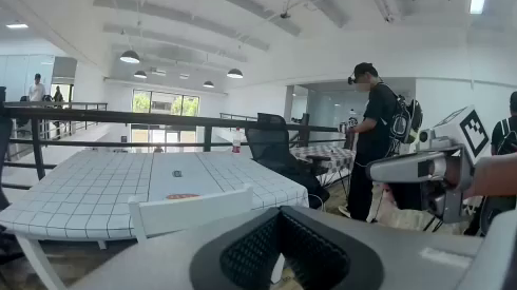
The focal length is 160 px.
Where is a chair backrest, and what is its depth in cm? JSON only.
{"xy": [154, 218], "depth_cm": 33.7}
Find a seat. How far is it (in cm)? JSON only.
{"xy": [268, 146], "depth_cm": 152.8}
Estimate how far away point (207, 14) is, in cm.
349.6
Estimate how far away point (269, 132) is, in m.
1.589
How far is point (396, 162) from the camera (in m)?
0.175
